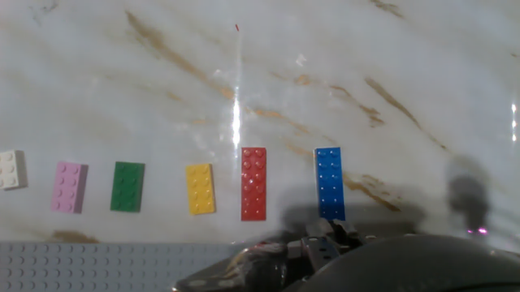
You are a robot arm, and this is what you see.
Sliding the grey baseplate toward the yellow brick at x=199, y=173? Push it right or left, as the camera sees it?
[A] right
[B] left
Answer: [A] right
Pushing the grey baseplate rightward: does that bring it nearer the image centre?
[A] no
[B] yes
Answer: [B] yes
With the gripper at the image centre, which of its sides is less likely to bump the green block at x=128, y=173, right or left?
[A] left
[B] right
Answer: [B] right
